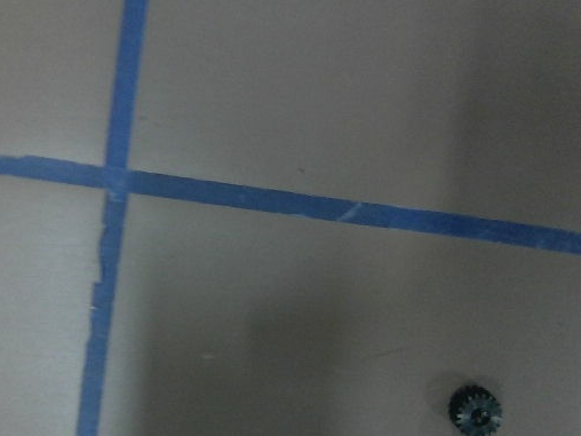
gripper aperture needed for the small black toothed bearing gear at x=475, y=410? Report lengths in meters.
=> Approx. 0.025 meters.
